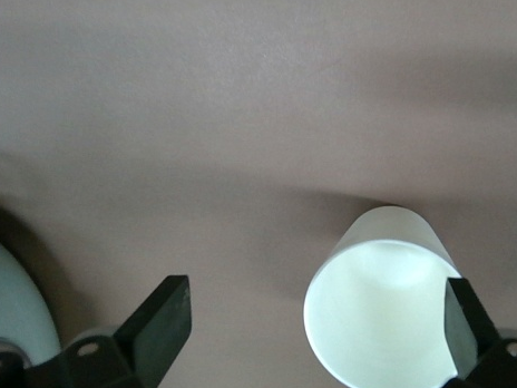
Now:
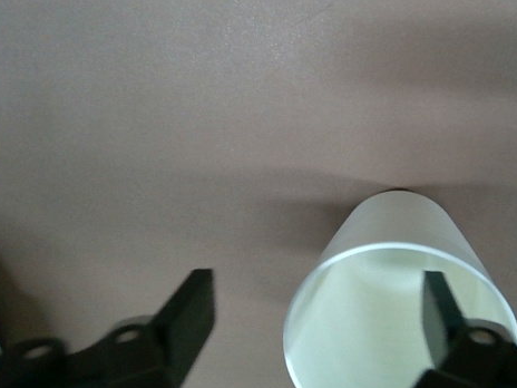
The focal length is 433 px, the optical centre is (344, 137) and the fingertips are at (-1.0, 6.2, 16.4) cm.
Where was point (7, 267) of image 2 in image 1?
[65, 267]
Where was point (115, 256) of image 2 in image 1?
[156, 255]
